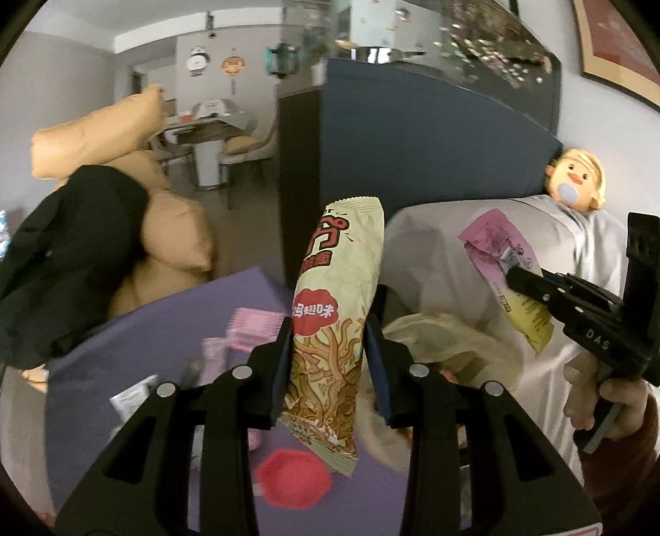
Operator: Distance, the surface at (x=337, y=310) to the surface at (x=453, y=334)?
[A] 2.382 m
[B] 1.213 m
[C] 0.315 m
[D] 0.618 m
Robot: C
Operator: Say which is nearer to the lens: the surface at (x=390, y=88) or the surface at (x=337, y=310).
[A] the surface at (x=337, y=310)
[B] the surface at (x=390, y=88)
Robot: A
Operator: Is the surface at (x=154, y=110) or the surface at (x=192, y=251) the nearer one?
[A] the surface at (x=192, y=251)
[B] the surface at (x=154, y=110)
Robot: A
Operator: distance from camera to the surface at (x=453, y=334)?
[A] 0.864 m
[B] 0.349 m
[C] 0.549 m
[D] 1.358 m
Robot: B
Operator: Between the surface at (x=192, y=251) and the surface at (x=390, y=88), how far is it?
[A] 0.498 m
[B] 1.232 m
[C] 0.783 m
[D] 1.938 m
Robot: A
